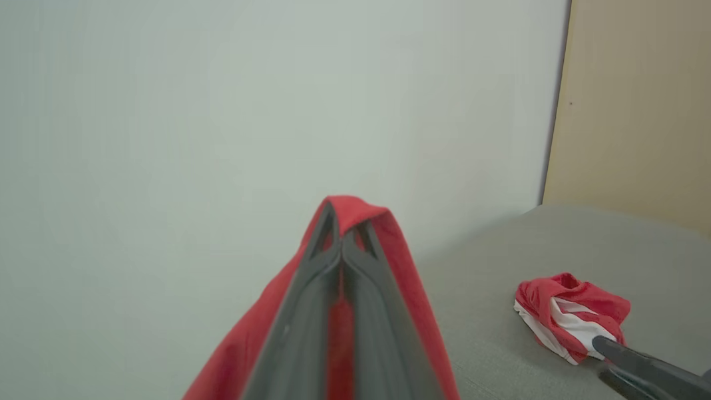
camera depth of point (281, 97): 21.2 inches
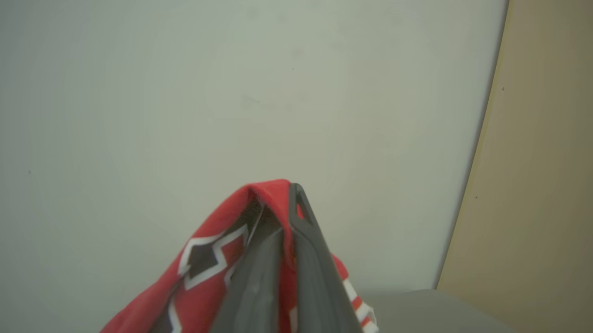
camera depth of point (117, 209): 17.9 inches
